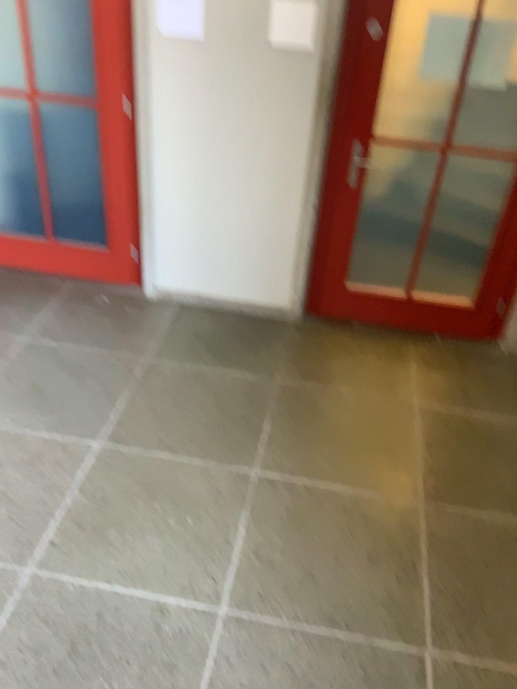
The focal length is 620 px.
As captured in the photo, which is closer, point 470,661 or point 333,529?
point 470,661

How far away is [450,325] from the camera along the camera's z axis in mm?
3775

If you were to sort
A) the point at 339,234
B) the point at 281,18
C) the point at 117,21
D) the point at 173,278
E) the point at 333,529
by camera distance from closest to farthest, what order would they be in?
1. the point at 333,529
2. the point at 281,18
3. the point at 117,21
4. the point at 339,234
5. the point at 173,278

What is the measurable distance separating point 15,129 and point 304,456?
266 cm

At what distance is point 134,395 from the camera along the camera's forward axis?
10.3 feet

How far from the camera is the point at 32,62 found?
3.32 metres

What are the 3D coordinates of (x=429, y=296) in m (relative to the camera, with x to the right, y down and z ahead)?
(1.02, -0.29, 3.73)

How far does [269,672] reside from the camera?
2.04 meters

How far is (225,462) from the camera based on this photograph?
2.79 metres

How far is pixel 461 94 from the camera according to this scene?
3.07 meters

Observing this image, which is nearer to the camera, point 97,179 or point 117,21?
point 117,21

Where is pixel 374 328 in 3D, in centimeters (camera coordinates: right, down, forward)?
(71, -10, 381)

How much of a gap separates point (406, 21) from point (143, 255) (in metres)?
1.92

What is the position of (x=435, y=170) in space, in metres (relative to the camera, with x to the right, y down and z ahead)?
(0.93, -0.91, 3.27)

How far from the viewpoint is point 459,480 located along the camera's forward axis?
281 cm

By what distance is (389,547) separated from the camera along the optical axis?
2.49 meters

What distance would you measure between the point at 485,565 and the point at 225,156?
7.72 ft

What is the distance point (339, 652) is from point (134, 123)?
2.78m

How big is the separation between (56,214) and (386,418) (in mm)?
2312

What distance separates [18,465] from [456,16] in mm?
2847

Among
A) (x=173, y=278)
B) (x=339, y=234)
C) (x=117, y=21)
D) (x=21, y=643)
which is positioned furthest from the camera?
(x=173, y=278)

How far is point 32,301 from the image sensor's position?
3764mm
